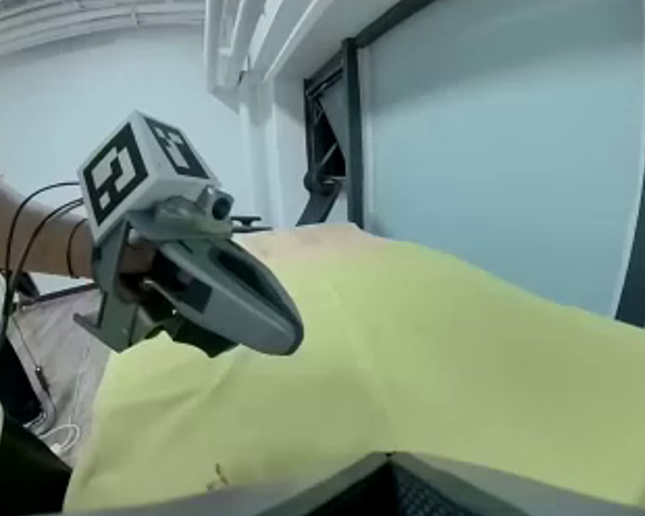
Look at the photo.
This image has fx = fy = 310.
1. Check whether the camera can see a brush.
No
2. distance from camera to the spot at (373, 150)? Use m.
1.60
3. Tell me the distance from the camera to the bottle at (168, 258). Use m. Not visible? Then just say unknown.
unknown
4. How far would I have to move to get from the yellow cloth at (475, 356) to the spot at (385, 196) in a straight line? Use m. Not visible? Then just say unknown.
1.30
